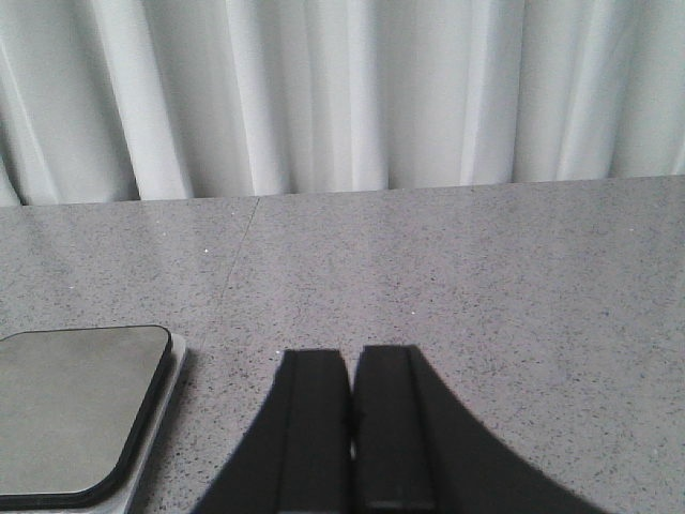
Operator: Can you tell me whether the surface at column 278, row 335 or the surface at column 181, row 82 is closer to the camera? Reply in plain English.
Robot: Between the surface at column 278, row 335 and the surface at column 181, row 82, the lens is nearest to the surface at column 278, row 335.
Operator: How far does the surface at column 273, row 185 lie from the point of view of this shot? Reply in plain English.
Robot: The distance from the camera to the surface at column 273, row 185 comes out to 70 cm.
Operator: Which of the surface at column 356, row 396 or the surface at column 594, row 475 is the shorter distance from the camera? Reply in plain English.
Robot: For the surface at column 356, row 396 versus the surface at column 594, row 475, closer to the camera is the surface at column 356, row 396.
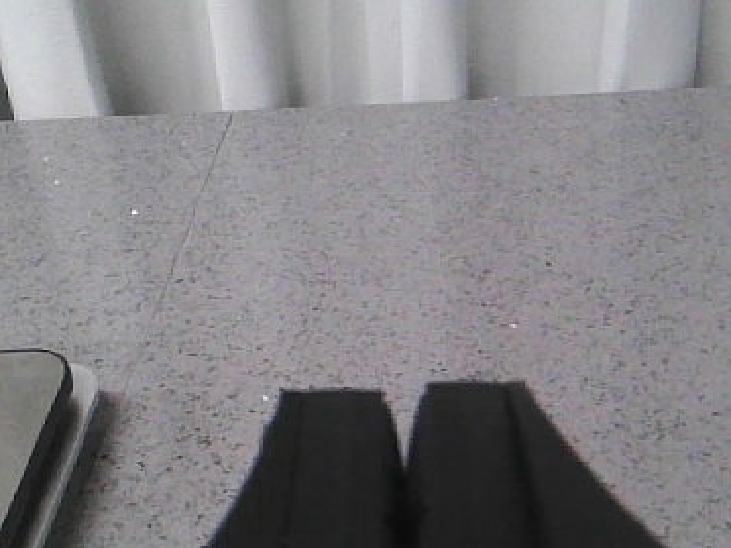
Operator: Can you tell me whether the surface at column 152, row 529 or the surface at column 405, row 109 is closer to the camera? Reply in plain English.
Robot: Between the surface at column 152, row 529 and the surface at column 405, row 109, the lens is nearest to the surface at column 152, row 529.
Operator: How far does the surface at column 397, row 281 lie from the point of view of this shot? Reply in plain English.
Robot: The distance from the camera to the surface at column 397, row 281 comes out to 50 cm.
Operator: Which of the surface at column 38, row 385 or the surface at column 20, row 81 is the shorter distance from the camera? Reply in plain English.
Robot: For the surface at column 38, row 385 versus the surface at column 20, row 81, closer to the camera is the surface at column 38, row 385.
